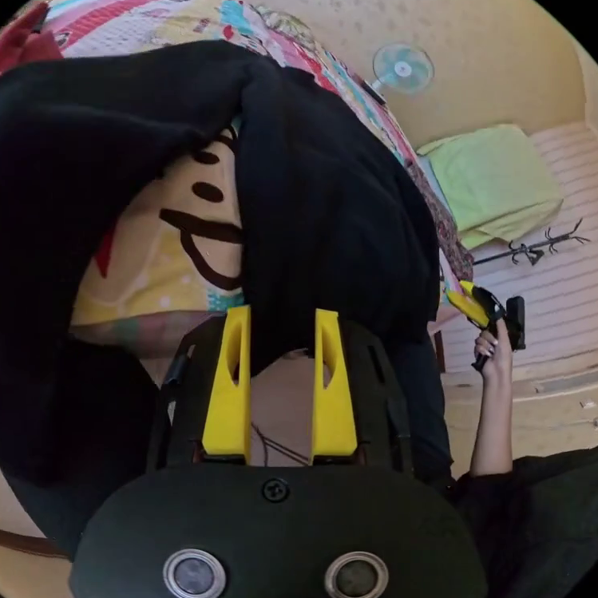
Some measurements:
> I'd like to know how much farther the point at (258, 236) is than the point at (156, 223) from where the camera is. No need to be exact.
4 cm
> I'd like to know how much farther the point at (421, 139) is than the point at (330, 456) from where the camera is. No need to be exact.
163 cm
> I'd like to know how much farther the point at (247, 243) is than the point at (316, 489) from where the camera is. No need to be exact.
12 cm
> Compute the depth of the point at (233, 162) in camera coordinates. No need to be exact.
18 cm
> If you measured straight from the point at (156, 223) to the point at (247, 243) with a ruler, what would you get? No need to be exact.
7 cm
> Estimate the real-world distance between the point at (316, 489) and the point at (233, 162). No need to be exact.
23 cm
> Find the distance between the point at (258, 236) and the point at (330, 456). No need to be exact.
15 cm
